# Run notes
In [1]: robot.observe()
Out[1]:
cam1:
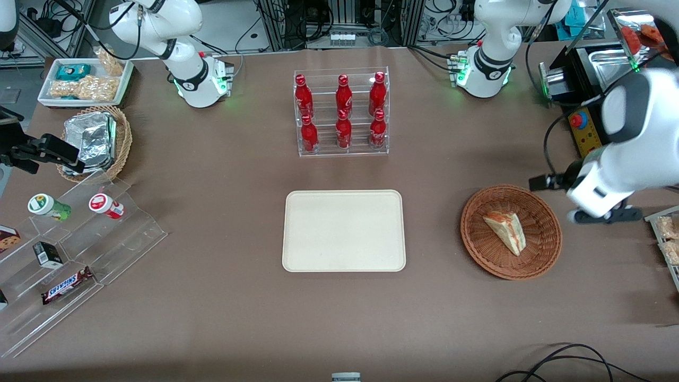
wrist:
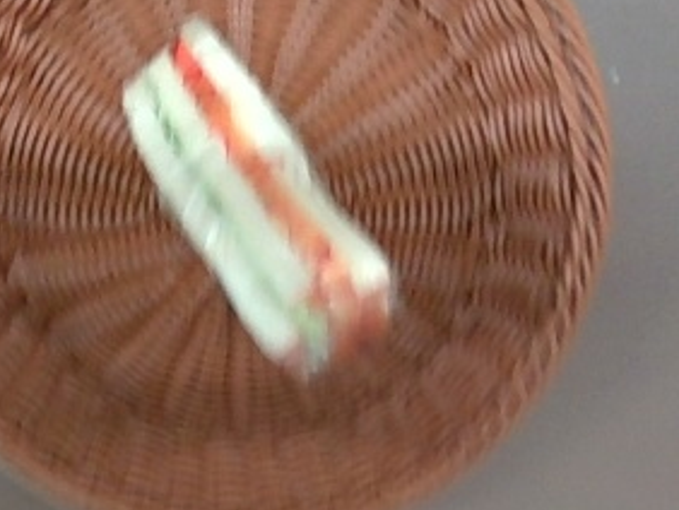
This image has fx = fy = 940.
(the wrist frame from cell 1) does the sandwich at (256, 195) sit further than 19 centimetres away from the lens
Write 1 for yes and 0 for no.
1
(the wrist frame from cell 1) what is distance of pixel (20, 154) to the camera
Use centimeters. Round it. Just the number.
40
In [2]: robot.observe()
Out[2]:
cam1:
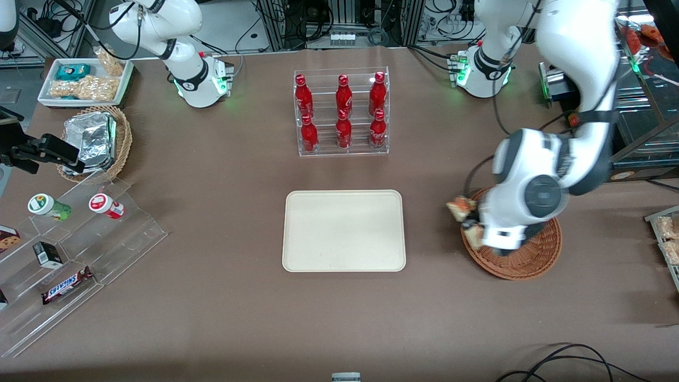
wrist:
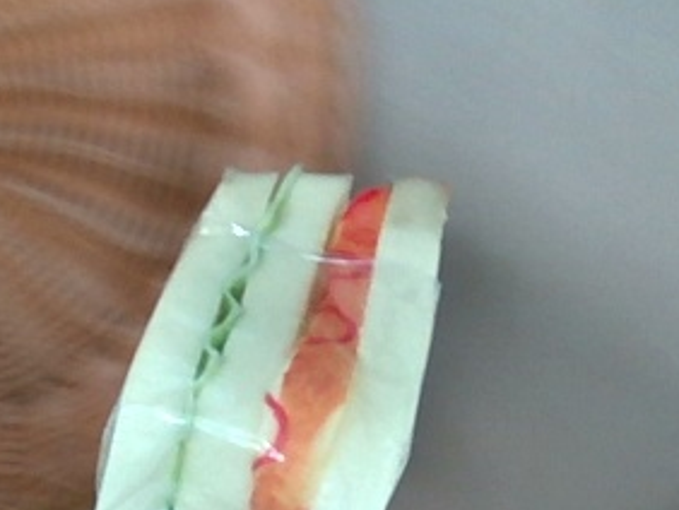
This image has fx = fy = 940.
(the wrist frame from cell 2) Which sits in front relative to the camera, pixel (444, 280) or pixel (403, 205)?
pixel (403, 205)
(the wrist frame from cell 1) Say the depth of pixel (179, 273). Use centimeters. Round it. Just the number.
41
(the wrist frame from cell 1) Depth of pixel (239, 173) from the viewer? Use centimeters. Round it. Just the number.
33
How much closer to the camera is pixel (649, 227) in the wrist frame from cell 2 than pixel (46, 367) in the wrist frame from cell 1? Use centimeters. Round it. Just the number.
11
